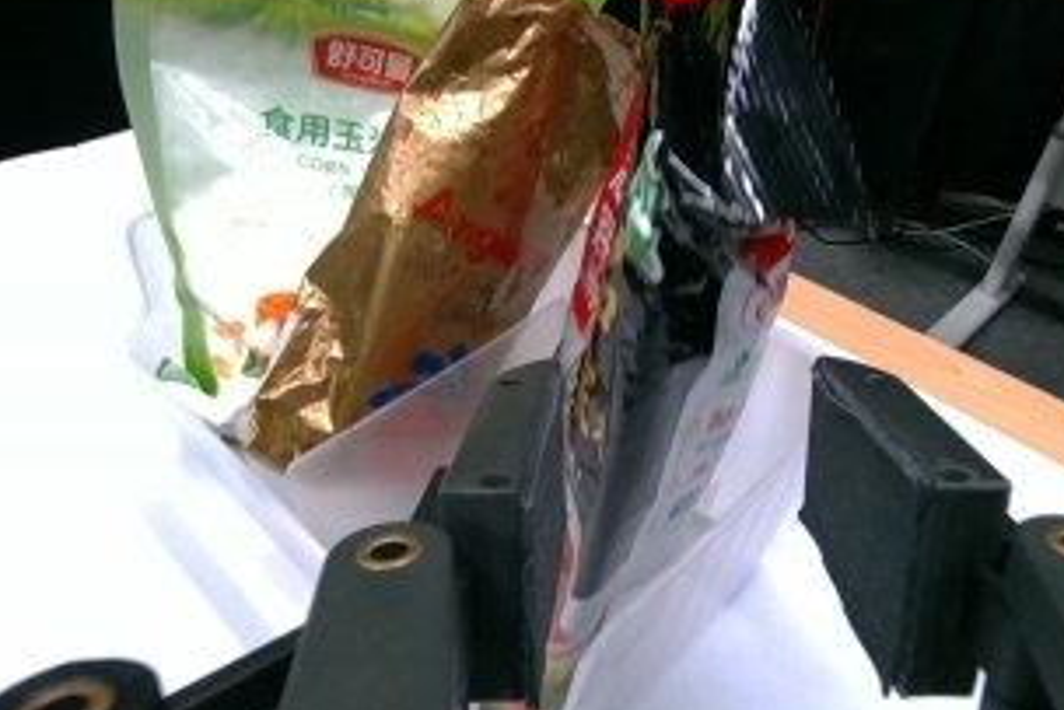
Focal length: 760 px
(1) Please say which way the green packet at (274,36) must be moved horizontally for it to be centred in this photo.
Solution: Right.
(2) The gold packet at (428,271) doesn't move. Which direction in the frame, up or down, does the green packet at (274,36) have to travel to reach it?
Solution: Down.
